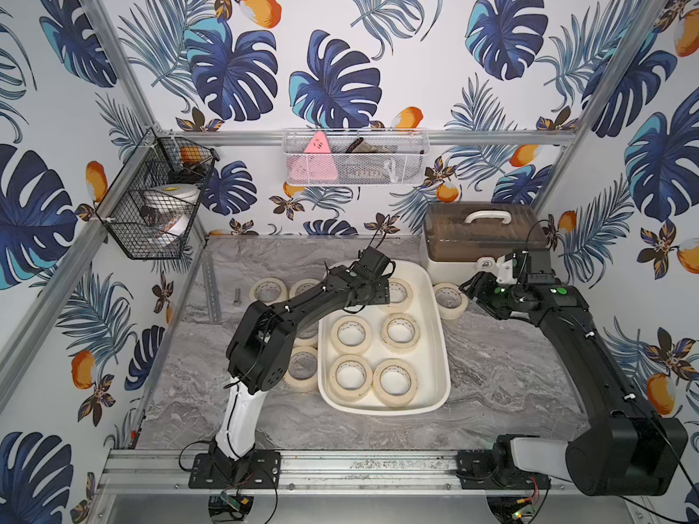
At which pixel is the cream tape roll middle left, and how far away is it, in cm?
(351, 334), 97.3 cm
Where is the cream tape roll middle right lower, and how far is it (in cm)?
(400, 333), 97.5 cm
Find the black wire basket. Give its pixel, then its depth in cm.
(151, 203), 81.9 cm
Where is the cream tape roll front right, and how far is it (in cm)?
(388, 400), 83.3 cm
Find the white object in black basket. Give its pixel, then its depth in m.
(166, 215), 0.848 m
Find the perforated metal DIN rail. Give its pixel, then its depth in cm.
(208, 260), 117.7 cm
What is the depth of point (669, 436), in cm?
39.5
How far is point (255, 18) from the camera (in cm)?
74.1
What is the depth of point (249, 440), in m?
0.655
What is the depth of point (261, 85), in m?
0.854
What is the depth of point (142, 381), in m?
0.923
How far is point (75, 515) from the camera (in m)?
0.673
